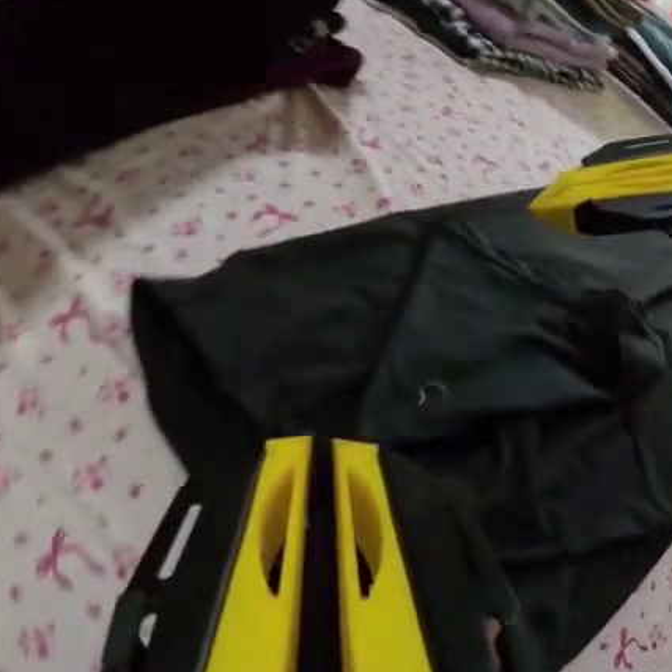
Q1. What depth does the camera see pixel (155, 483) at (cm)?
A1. About 21.0 cm

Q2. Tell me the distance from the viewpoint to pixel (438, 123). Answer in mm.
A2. About 471 mm

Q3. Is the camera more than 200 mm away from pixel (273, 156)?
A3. Yep

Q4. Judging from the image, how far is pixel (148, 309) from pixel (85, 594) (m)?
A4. About 0.160 m

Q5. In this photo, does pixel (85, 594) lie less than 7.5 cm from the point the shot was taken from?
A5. Nope

